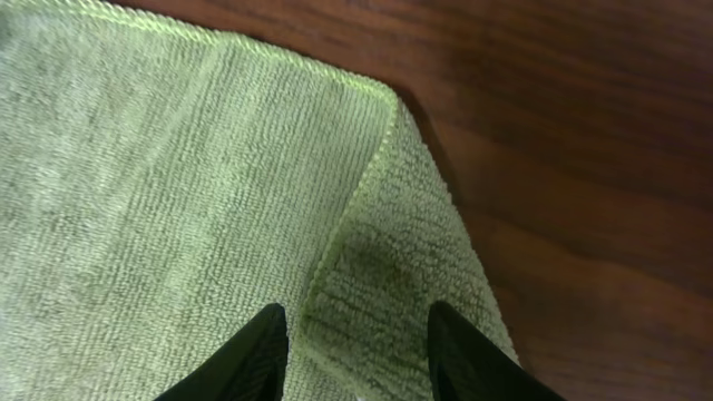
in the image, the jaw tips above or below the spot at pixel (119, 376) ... above
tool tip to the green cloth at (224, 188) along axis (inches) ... 1.4
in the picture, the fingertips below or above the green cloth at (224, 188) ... below
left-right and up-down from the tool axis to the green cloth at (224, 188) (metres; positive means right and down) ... (-0.041, -0.026)
